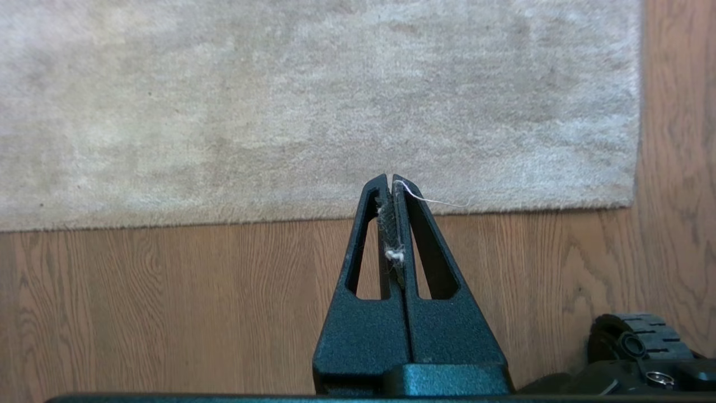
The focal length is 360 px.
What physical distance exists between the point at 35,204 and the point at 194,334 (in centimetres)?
34.4

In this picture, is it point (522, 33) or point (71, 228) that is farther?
point (71, 228)

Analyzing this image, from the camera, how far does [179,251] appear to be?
1.924ft

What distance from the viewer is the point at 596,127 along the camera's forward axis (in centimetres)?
52.7

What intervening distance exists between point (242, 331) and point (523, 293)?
0.46m

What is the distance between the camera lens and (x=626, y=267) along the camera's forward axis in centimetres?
54.5

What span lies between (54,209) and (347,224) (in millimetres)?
490

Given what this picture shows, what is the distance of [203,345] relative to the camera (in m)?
0.59

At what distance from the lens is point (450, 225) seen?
558 millimetres

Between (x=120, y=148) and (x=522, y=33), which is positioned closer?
(x=522, y=33)

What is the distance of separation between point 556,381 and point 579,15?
52.8 cm

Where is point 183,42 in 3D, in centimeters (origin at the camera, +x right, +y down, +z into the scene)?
(-27.6, -26.4, 56.0)

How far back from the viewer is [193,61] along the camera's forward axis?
561 mm

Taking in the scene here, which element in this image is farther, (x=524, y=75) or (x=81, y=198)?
(x=81, y=198)

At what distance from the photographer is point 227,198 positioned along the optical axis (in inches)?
22.47

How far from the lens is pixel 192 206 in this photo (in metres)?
0.57

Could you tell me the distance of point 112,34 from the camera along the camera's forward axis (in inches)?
22.27

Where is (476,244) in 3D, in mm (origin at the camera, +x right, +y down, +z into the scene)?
(184, 56, 557)

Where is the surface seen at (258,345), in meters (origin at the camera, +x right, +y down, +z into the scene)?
(-0.164, 0.224, 0.588)

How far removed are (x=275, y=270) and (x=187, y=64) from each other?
355 millimetres

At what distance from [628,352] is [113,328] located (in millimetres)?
742
